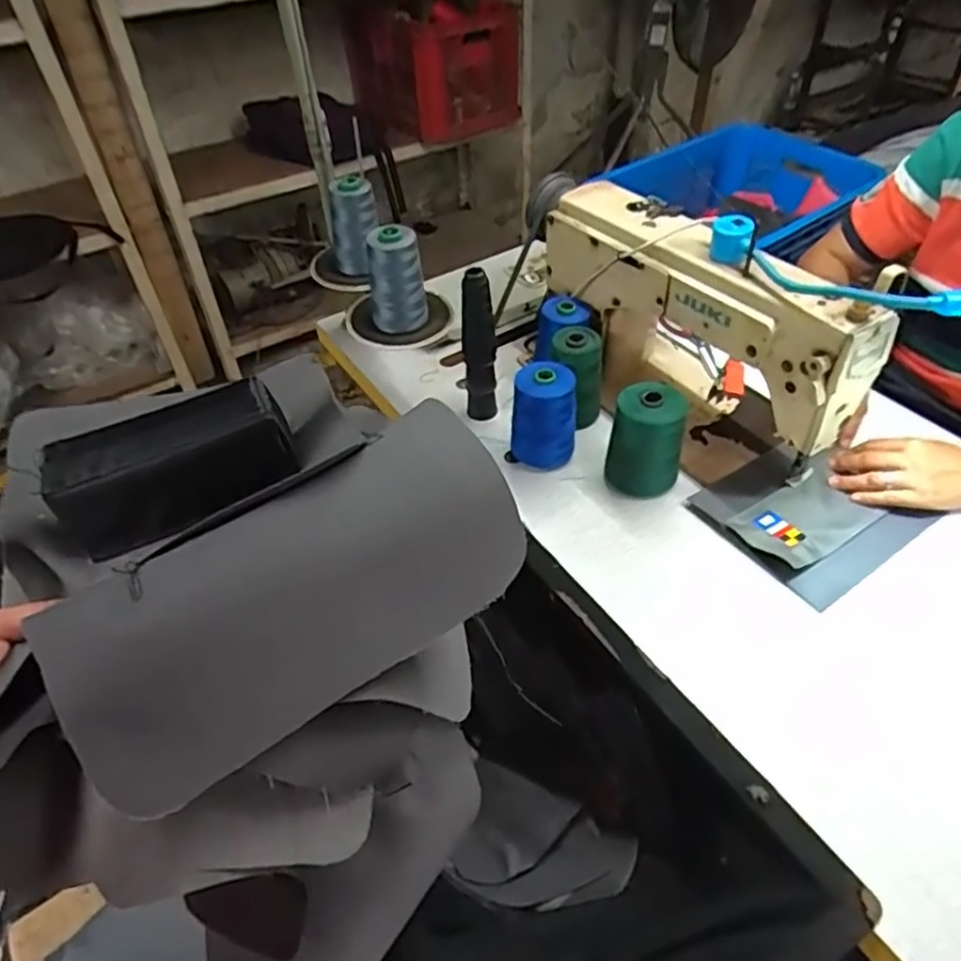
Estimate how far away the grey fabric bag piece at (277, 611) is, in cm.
31.8
